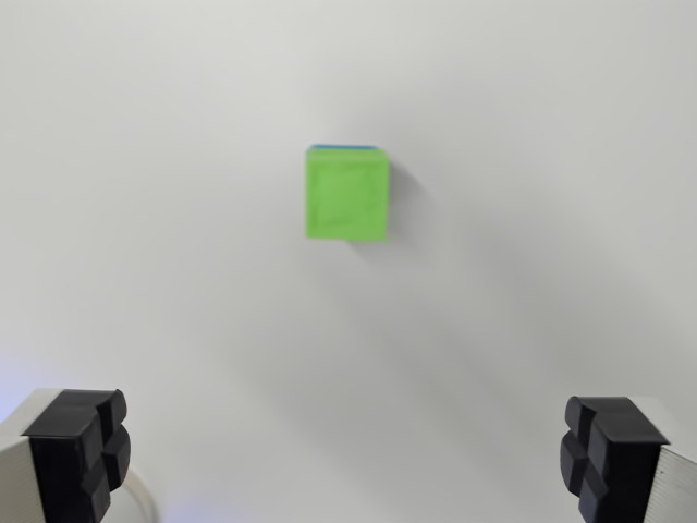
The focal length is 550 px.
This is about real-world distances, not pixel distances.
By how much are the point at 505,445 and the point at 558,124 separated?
0.985 ft

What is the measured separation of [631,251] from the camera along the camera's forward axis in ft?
1.578

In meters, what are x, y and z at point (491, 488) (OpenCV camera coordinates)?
(0.132, 0.222, 0.548)

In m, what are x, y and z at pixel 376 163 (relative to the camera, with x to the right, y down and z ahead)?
(0.012, -0.064, 0.356)

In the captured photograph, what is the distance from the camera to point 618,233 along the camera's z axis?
47.7cm

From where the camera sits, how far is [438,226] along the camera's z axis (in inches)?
18.67

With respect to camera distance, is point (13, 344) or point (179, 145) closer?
point (179, 145)

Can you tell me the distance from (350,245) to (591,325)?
0.230m

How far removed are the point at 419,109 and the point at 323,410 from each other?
0.286 meters

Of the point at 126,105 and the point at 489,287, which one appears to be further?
the point at 489,287

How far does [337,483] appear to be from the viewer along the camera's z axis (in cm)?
54.4

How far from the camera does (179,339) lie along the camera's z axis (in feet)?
1.637

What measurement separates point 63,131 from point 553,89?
0.396 metres

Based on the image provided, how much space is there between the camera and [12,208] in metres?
0.464

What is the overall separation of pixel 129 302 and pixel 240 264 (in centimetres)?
10.5

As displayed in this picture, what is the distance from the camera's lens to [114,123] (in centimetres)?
44.8

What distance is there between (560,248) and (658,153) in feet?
0.357

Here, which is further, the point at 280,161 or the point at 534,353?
the point at 534,353

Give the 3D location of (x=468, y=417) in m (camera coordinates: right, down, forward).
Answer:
(0.106, 0.147, 0.525)

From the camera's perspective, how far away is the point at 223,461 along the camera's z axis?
0.534 meters

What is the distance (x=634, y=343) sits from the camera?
505 mm
